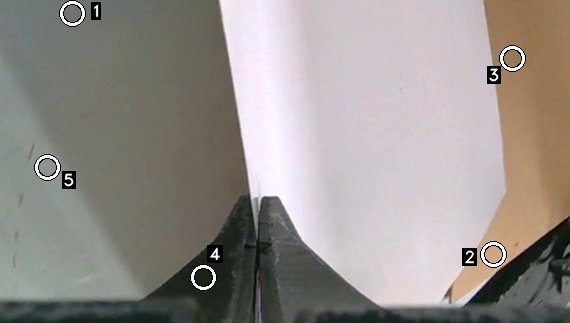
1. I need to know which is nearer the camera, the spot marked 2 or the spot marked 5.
the spot marked 5
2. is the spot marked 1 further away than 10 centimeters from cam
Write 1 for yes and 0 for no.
1
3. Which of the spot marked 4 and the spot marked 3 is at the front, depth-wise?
the spot marked 4
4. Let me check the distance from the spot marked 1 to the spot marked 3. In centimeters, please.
~33.3 centimeters
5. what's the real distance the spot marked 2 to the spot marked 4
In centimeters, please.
~44.3 centimeters
